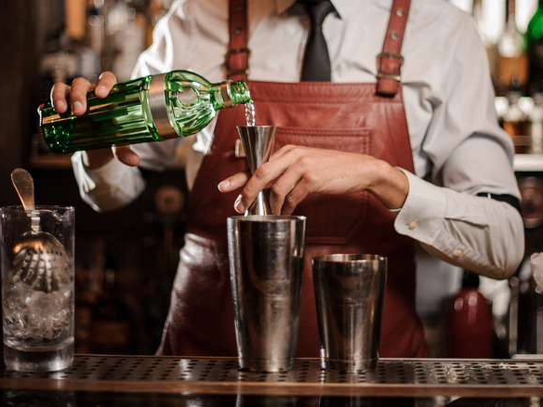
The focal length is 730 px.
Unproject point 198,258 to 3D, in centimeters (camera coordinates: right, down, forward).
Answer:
(-14, 11, 142)

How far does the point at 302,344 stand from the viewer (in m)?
1.27

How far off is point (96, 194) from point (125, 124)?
0.46 m

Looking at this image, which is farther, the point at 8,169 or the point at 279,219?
the point at 8,169

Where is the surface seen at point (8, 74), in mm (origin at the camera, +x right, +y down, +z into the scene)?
(-844, -414, 2365)

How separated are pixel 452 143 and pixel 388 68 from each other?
0.19 meters

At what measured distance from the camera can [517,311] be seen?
2246mm

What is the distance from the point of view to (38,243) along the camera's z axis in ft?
3.00

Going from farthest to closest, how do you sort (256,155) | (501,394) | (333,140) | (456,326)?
(456,326), (333,140), (256,155), (501,394)

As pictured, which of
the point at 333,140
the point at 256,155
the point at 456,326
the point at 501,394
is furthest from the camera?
the point at 456,326

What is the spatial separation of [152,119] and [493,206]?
64 cm

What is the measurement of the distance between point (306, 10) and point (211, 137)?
327 mm

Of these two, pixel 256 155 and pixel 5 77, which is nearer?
pixel 256 155

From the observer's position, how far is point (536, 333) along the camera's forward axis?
218cm

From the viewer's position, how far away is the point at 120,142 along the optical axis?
112 centimetres

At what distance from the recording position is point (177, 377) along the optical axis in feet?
2.90

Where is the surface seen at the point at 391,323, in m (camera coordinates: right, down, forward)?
(0.22, 0.22, 1.36)

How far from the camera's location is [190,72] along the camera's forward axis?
1.07 meters

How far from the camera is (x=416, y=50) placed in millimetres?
1422

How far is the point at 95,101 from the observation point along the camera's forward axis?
110 cm

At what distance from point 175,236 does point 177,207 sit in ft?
0.43

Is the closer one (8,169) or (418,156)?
(418,156)

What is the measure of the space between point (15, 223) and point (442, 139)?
82 centimetres
